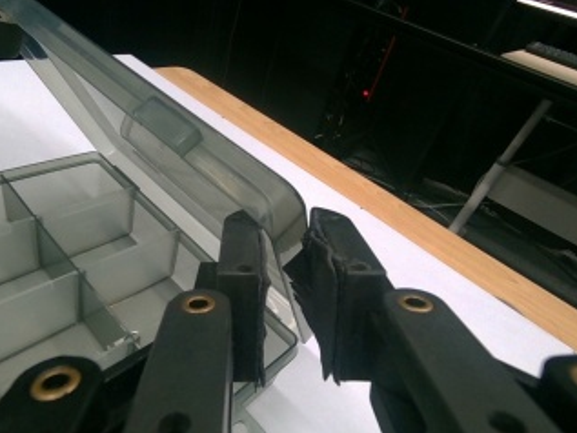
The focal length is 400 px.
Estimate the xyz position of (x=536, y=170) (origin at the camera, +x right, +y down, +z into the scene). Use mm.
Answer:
(922, -174, 1570)

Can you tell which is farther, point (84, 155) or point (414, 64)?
point (414, 64)

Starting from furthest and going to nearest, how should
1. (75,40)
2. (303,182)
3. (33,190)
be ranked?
(303,182)
(33,190)
(75,40)

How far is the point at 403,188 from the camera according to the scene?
170.8 centimetres

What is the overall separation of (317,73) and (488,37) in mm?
610

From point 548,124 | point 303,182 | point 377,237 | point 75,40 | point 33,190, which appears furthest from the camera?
point 548,124

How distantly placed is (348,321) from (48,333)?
0.186m

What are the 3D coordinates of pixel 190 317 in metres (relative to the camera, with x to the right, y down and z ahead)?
(-0.016, 0.016, 0.063)

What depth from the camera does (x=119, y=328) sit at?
174 millimetres

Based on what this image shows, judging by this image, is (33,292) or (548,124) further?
(548,124)

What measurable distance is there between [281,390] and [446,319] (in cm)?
17.6

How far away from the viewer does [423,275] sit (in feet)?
1.118

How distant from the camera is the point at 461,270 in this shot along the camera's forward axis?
1.315 feet

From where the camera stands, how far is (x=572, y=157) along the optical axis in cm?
151.1

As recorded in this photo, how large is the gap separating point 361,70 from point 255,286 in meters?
1.959

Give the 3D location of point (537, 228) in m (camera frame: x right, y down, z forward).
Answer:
(1.086, 0.052, 1.837)

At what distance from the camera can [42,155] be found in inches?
12.42

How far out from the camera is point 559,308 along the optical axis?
398mm

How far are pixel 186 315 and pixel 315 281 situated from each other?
0.035 meters

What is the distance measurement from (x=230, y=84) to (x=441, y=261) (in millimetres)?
1327

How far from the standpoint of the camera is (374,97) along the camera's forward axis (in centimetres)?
194.8

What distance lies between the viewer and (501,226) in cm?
191.1

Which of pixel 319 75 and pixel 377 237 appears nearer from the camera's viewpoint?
pixel 377 237
